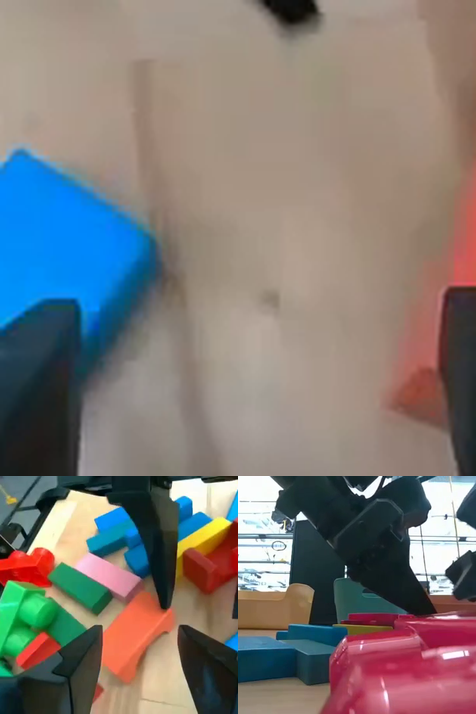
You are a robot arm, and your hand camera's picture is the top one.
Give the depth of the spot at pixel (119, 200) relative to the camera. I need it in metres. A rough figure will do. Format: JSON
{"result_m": 0.15}
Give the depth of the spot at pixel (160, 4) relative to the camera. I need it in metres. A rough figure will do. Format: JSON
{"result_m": 0.16}
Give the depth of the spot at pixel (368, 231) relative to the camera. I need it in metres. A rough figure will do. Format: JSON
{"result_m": 0.15}
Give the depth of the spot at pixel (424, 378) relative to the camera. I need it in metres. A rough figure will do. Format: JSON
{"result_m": 0.13}
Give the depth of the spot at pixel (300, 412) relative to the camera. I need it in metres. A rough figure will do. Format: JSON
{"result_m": 0.14}
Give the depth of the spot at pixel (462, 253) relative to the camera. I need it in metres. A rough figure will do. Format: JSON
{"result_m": 0.12}
